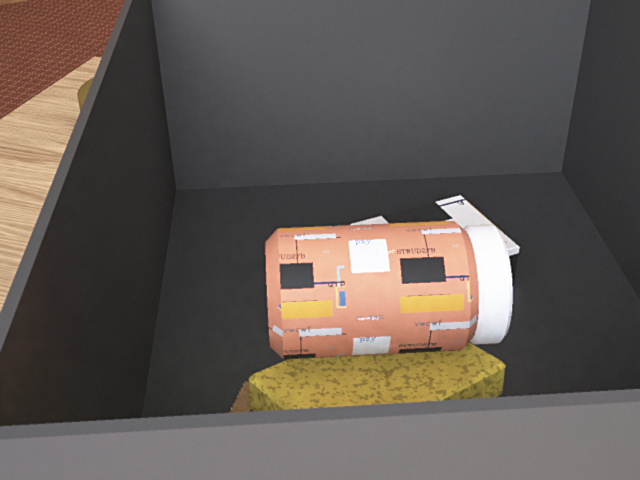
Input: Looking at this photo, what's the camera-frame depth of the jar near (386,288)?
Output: Somewhere near 36.3 cm.
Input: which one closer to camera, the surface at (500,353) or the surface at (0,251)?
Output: That would be the surface at (500,353).
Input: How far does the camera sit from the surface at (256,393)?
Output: Looks like 37.9 cm.
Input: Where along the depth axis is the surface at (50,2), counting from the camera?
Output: About 346.8 cm.
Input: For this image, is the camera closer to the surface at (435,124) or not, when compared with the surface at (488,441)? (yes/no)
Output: no
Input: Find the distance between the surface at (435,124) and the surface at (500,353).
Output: About 20.2 cm, straight-line.
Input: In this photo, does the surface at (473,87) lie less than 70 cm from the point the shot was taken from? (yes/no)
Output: yes
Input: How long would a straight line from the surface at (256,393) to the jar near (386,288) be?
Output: I get 7.8 cm.
